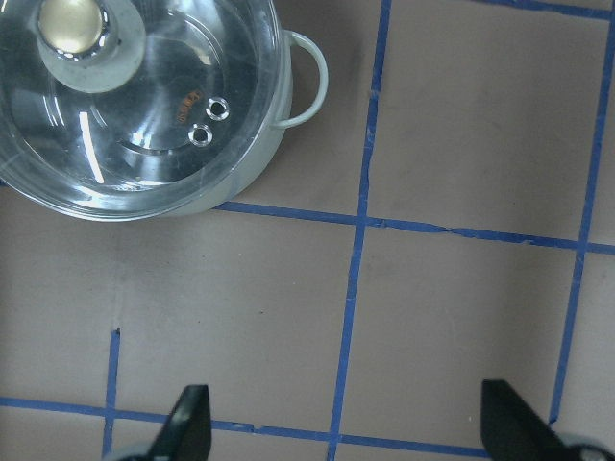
[INFO] fingertips → the lid located at <110, 88> (centimeters): 24
